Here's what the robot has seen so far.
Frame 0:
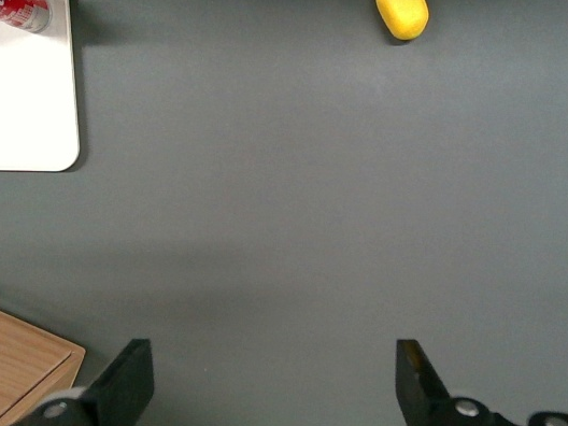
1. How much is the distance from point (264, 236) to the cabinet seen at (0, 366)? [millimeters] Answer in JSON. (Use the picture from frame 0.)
{"answer_mm": 373}
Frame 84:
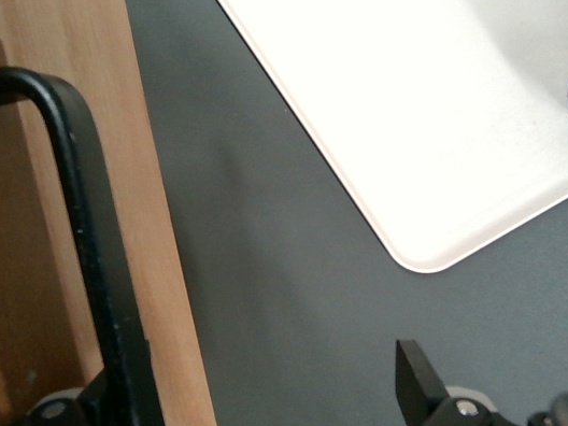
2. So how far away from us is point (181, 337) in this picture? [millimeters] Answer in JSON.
{"answer_mm": 202}
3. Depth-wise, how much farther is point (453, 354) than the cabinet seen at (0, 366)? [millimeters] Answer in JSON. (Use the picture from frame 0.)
{"answer_mm": 85}
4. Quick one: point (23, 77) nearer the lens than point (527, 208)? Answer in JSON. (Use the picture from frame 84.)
{"answer": true}
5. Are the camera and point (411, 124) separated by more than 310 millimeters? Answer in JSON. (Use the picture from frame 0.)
{"answer": true}
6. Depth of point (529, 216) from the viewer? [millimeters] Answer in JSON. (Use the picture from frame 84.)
{"answer_mm": 337}
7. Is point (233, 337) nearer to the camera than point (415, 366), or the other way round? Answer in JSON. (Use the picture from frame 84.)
{"answer": "point (415, 366)"}
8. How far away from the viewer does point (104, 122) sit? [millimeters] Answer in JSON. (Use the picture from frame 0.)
{"answer_mm": 568}
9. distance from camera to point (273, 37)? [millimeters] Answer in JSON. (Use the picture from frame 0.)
{"answer_mm": 538}
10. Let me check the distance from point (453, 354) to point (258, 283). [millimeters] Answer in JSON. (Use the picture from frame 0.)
{"answer_mm": 313}
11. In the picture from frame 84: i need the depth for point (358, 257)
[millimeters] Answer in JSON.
{"answer_mm": 376}
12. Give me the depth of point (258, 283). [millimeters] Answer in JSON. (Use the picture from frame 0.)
{"answer_mm": 607}
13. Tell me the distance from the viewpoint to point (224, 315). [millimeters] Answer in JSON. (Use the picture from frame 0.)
{"answer_mm": 619}
